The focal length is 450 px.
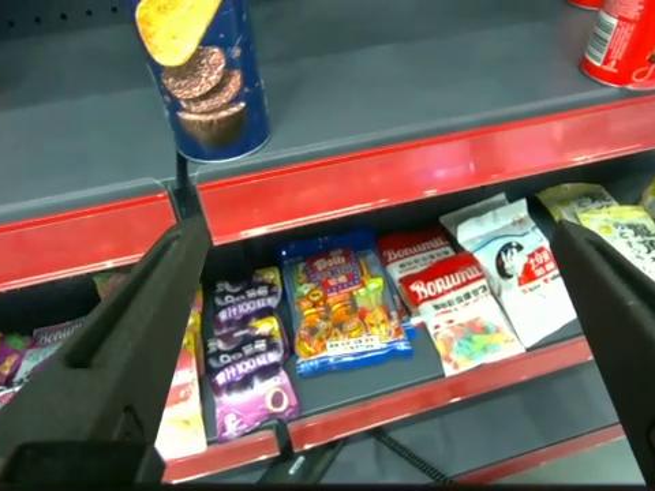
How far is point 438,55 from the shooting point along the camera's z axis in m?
0.38

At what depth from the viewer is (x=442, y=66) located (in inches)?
14.38

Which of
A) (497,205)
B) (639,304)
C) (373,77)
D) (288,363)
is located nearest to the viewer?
(639,304)

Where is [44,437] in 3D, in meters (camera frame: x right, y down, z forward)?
(-0.043, 0.029, 0.069)

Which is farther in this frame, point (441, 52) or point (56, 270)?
point (441, 52)

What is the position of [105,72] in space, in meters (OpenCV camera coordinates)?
(-0.190, -0.148, 0.395)

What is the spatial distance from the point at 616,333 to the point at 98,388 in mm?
103

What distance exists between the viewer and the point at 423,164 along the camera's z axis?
0.30 metres

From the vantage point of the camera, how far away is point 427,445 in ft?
3.02

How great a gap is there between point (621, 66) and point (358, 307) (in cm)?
43.9

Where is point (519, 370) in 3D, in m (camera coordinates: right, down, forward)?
(0.279, 0.182, 0.636)

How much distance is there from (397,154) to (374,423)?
1.446 ft

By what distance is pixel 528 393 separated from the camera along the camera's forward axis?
3.204ft

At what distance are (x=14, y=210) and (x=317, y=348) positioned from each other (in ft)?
1.36

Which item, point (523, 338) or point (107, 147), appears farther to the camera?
point (523, 338)

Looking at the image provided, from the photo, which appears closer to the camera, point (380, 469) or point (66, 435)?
point (66, 435)

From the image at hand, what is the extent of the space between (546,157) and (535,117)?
3.0 centimetres

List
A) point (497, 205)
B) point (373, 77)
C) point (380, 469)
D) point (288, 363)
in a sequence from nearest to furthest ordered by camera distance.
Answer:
point (373, 77) < point (288, 363) < point (497, 205) < point (380, 469)

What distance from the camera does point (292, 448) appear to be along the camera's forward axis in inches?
23.30

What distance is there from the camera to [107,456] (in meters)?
0.07

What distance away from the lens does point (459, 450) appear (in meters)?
0.91

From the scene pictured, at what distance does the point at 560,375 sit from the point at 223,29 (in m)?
1.04

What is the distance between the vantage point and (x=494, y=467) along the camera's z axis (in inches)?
35.25
